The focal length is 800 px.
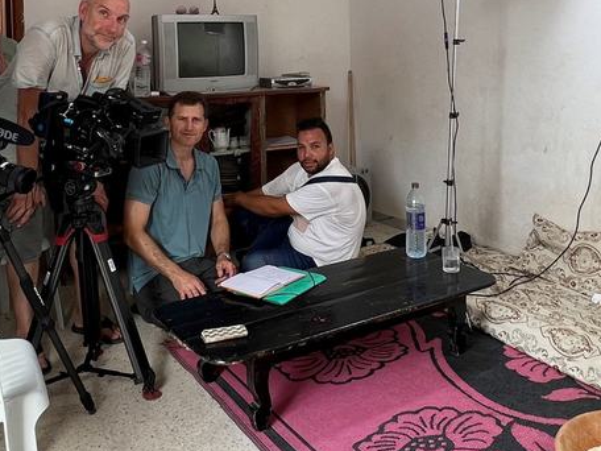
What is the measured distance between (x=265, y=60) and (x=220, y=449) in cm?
319

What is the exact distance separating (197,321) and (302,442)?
50 centimetres

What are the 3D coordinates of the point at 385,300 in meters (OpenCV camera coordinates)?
(0.30, 0.26, 2.75)

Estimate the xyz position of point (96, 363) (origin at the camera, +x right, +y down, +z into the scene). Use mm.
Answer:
(-758, 522, 3109)

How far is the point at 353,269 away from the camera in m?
3.07

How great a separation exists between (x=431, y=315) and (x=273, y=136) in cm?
198

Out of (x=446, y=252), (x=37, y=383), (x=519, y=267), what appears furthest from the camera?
(x=519, y=267)

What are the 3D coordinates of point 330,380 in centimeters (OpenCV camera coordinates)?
(11, 55, 285)

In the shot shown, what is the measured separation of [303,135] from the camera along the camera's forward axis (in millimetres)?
3258

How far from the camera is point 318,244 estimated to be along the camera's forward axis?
331 cm

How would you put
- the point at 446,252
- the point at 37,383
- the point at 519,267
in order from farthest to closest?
the point at 519,267 → the point at 446,252 → the point at 37,383

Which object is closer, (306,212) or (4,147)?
(4,147)

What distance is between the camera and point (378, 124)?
16.9ft

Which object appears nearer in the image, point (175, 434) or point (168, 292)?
point (175, 434)

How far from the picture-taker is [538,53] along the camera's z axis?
384cm

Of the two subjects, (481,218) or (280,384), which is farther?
(481,218)

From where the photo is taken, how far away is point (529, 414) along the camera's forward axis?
8.35 feet

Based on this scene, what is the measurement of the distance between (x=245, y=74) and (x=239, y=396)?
95.1 inches

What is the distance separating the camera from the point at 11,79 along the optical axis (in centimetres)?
310

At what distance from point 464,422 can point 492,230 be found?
1.99 m

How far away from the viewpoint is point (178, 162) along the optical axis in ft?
10.0

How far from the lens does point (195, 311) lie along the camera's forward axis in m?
2.63

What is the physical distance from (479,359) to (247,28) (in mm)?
2515
